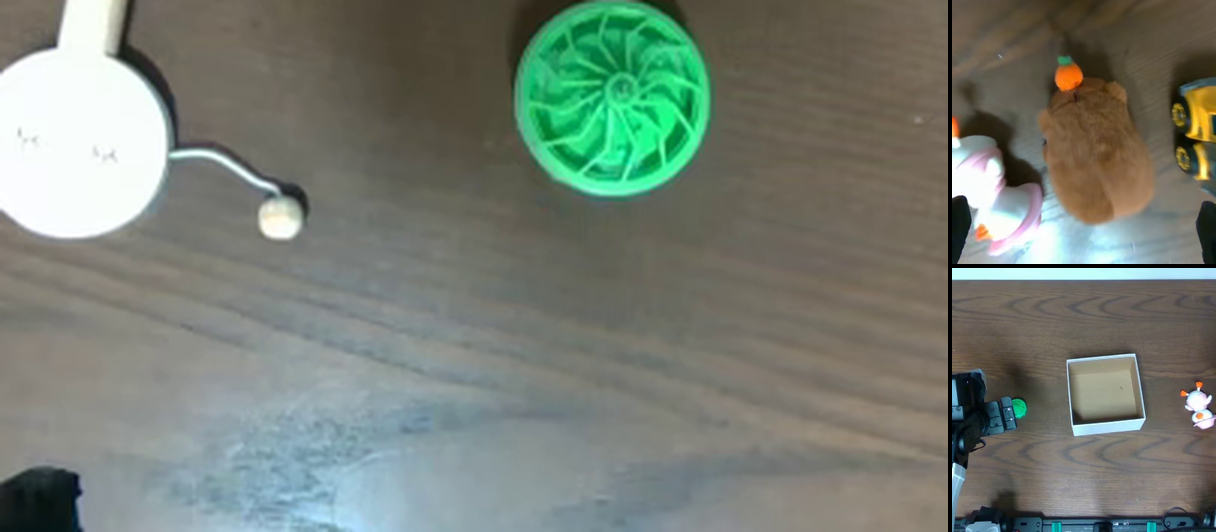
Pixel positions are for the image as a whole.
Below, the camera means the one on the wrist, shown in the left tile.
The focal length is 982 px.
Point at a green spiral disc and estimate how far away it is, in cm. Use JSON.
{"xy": [615, 97], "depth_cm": 25.2}
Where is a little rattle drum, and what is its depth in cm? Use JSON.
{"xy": [70, 136], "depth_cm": 25.8}
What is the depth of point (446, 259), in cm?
27.6
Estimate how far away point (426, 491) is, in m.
0.274
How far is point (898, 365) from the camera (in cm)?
28.6
